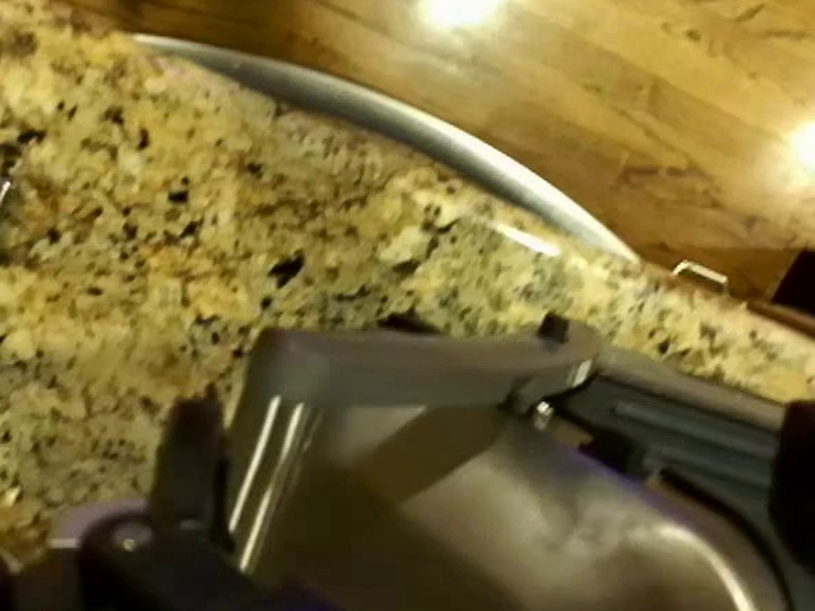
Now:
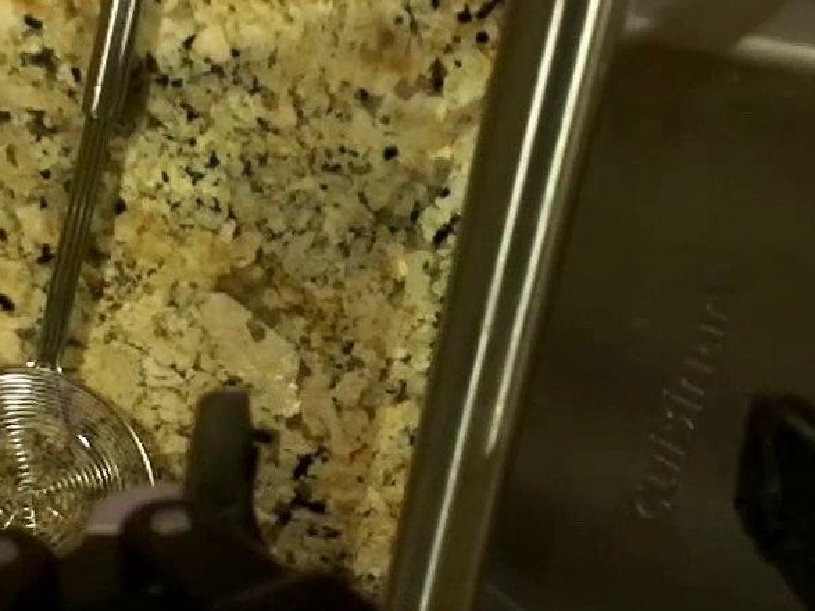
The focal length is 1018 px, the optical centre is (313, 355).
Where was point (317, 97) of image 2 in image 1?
[106, 398]
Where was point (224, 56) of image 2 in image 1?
[29, 355]
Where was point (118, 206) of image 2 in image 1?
out of view
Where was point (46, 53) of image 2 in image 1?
out of view
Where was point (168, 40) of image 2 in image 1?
out of view
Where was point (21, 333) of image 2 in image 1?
out of view
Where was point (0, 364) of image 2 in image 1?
out of view
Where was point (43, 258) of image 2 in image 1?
out of view
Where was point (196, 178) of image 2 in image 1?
out of view
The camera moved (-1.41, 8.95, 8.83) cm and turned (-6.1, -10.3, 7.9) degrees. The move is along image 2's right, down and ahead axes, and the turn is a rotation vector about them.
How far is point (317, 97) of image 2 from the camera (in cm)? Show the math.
Match in image 1: (106, 398)
Lens distortion: small
Without the rotation = (106, 398) rotated by (6.1, 10.3, -7.9) degrees = (292, 305)
Disparity in y = 305 - 97 = 208 px
Pixels from centre = 305 - 355 = -50 px
Depth = (focal length * move down - pixels from centre * move ahead) / disparity = (1018 * 8.95 - (-50) * 8.83) / 208 = (9111.1 - (-441.5)) / 208 = 9552.6 / 208 = 45.9 cm
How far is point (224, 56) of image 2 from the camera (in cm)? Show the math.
Match in image 1: (29, 355)
Lens distortion: small
Without the rotation = (29, 355) rotated by (6.1, 10.3, -7.9) degrees = (213, 274)
Disparity in y = 274 - 56 = 218 px
Pixels from centre = 274 - 355 = -81 px
Depth = (focal length * move down - pixels from centre * move ahead) / disparity = (1018 * 8.95 - (-81) * 8.83) / 218 = (9111.1 - (-715.23)) / 218 = 9826.33 / 218 = 45.1 cm
